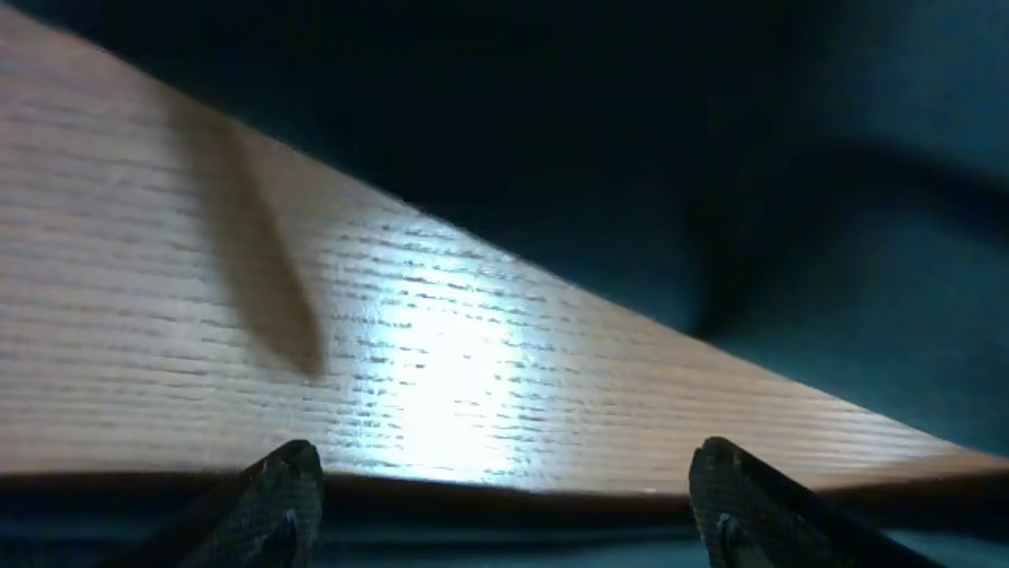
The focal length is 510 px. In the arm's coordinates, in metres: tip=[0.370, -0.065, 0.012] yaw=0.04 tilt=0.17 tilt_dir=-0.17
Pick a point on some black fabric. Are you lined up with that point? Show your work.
Black fabric: at (730, 155)
Going straight down, the gripper lands at: (487, 388)
Offset right in the image: about 0.047 m
Offset up in the image: about 0.051 m
Image right, in the arm's axes = (cos(yaw), sin(yaw)) = (cos(0.04), sin(0.04)) = (0.999, 0.040)
Image up, in the arm's axes = (-sin(yaw), cos(yaw)) = (-0.040, 0.999)
Move = offset right * image right + offset up * image up = 0.047 * (0.999, 0.040) + 0.051 * (-0.040, 0.999) = (0.045, 0.053) m
Goal = tip + move = (0.370, -0.065) + (0.045, 0.053) = (0.415, -0.012) m
Distance to move = sqrt(0.045^2 + 0.053^2) = 0.070 m
Lined up (within 0.02 m)? 0.070 >= 0.02, so no
